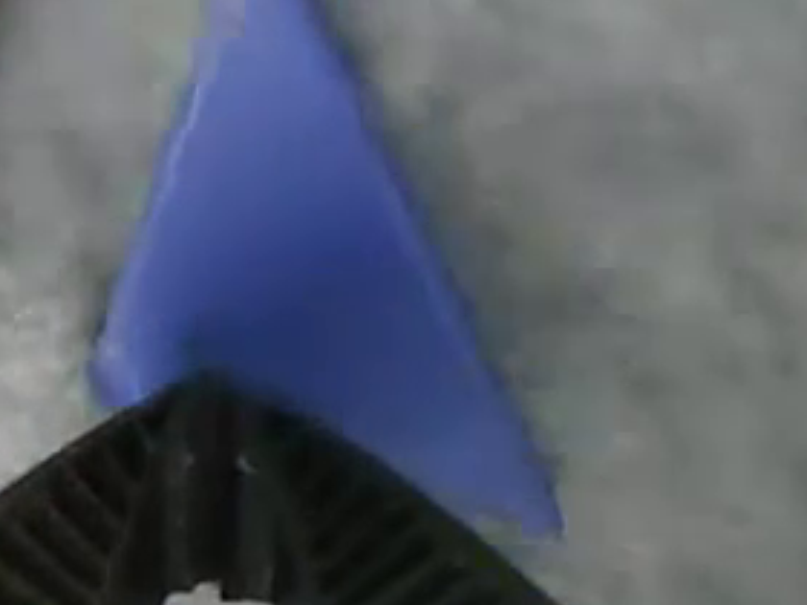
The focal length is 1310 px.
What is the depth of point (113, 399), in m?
0.126
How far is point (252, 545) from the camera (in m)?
0.115
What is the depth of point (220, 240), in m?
0.120
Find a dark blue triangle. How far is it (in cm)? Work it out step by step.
Pixel: (306, 254)
Edge pixels: (90, 366), (420, 209)
Span in the image = √((420 - 90)² + (366 - 209)²) = 365 px
True span ≈ 3.5 cm
Depth = focal length × true span / span in the image = 1310 × 3.5 / 365 = 12.6 cm
